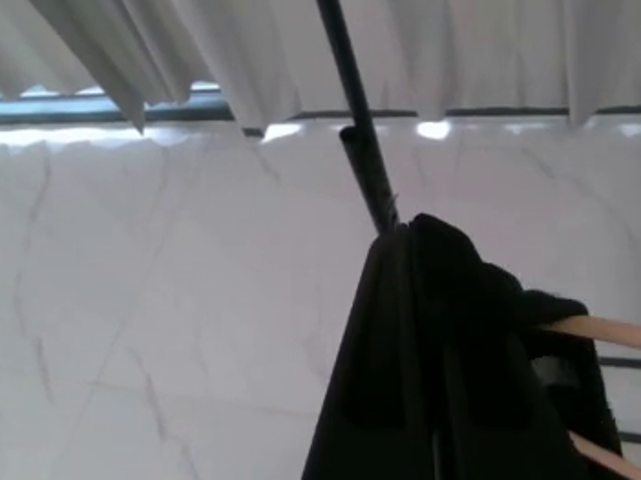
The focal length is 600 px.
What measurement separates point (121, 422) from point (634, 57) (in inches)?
59.41

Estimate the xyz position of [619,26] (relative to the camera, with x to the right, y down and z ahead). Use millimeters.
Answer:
(709, -506, 1362)

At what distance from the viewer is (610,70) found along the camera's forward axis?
4.731 feet

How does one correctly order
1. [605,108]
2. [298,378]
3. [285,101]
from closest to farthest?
[298,378], [605,108], [285,101]

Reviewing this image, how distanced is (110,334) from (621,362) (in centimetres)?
121.6

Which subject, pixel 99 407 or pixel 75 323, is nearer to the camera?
pixel 99 407

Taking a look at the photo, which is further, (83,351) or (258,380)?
(83,351)

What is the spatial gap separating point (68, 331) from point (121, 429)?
0.356 m

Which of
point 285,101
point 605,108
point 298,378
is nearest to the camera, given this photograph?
point 298,378

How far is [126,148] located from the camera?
6.452 feet

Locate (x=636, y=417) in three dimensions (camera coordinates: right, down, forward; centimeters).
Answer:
(61.3, 34.4, 109.4)

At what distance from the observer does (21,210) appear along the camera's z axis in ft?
6.322

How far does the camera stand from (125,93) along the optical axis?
186.8cm

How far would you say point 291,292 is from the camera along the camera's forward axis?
4.878ft

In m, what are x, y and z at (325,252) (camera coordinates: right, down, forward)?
(0.018, 0.034, 1.530)

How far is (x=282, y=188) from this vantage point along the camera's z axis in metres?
1.694

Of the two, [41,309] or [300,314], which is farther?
[41,309]

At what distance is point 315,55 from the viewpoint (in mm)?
1650

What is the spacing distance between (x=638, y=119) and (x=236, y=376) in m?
1.208

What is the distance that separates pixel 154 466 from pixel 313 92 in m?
1.092

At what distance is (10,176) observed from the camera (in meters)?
2.040

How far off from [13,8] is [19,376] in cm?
104.8

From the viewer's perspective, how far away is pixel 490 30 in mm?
1477
